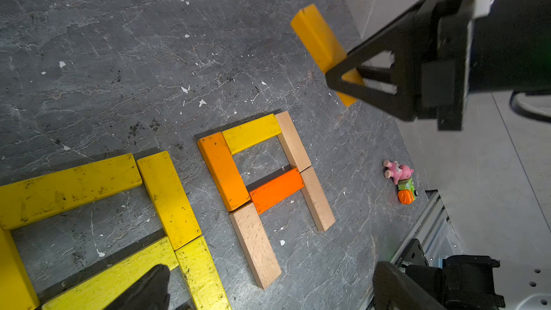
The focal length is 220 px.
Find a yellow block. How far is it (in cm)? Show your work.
Pixel: (26, 201)
Edge pixels: (60, 171), (73, 208)
Span in the image = √((73 − 60)² + (208 − 171)²) = 39 px
Actual span ≈ 3.0 cm
Depth = focal length × actual span / span in the image = 220 × 3.0 / 39 = 16.9 cm
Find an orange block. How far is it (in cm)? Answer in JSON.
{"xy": [265, 195], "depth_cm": 28.0}
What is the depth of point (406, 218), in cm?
48.4
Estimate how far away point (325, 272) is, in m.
0.32
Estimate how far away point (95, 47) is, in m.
0.23
